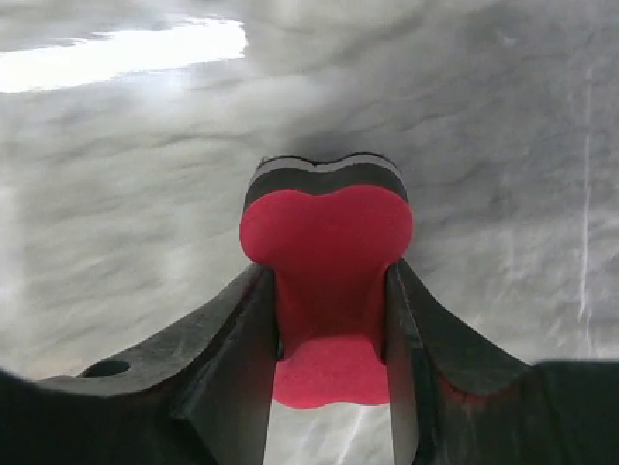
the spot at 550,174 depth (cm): 14.8
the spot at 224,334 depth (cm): 9.3
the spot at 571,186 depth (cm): 15.0
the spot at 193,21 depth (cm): 12.9
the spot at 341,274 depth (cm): 12.6
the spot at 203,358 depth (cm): 8.2
